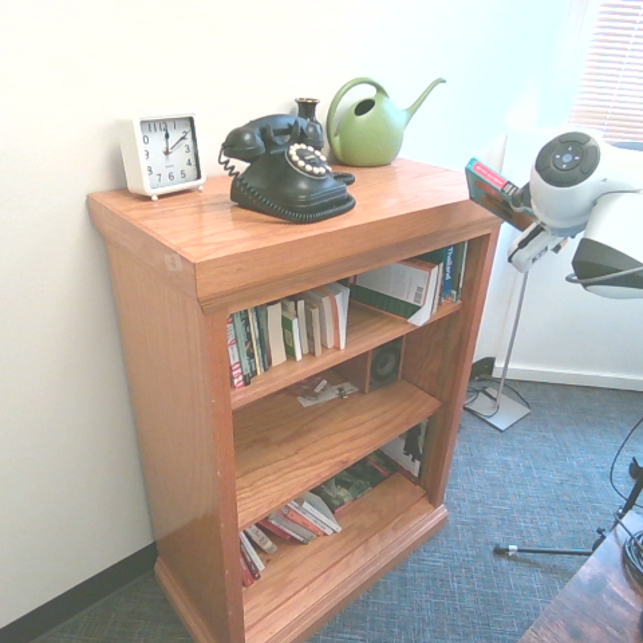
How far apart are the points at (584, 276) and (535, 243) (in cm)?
16.0
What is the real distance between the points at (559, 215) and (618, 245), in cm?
9.3
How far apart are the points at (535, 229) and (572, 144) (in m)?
0.174
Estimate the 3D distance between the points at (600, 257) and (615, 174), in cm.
9.3
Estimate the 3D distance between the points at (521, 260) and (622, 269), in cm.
20.4
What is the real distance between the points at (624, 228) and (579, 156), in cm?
9.7
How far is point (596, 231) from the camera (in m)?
0.637
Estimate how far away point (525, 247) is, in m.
0.780
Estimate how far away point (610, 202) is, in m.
0.633
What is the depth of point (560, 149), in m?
0.626
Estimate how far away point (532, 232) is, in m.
0.777
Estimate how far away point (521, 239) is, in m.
0.797
